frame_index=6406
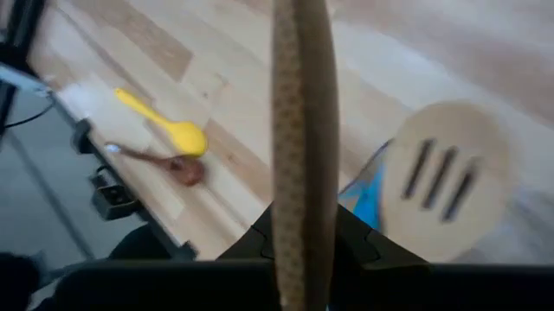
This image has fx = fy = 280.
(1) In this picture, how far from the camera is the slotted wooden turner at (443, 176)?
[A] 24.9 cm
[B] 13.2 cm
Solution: A
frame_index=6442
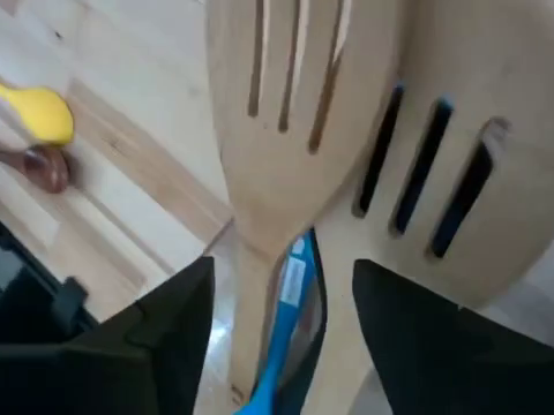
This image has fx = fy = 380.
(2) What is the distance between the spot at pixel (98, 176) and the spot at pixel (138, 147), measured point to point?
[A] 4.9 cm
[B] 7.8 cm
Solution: A
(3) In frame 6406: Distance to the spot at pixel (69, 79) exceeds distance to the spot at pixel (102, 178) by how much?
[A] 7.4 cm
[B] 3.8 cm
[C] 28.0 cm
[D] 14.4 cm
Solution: A
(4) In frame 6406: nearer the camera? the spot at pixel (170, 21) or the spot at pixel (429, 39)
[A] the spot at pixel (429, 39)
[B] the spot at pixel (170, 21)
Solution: A
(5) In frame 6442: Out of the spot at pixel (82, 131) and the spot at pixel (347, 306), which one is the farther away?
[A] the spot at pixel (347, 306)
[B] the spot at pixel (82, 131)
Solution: B
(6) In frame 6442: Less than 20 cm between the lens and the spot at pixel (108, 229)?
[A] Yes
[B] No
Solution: B
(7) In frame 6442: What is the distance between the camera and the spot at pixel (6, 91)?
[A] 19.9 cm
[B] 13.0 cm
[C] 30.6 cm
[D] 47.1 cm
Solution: C
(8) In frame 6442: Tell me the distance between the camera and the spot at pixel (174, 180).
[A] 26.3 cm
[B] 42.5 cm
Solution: A
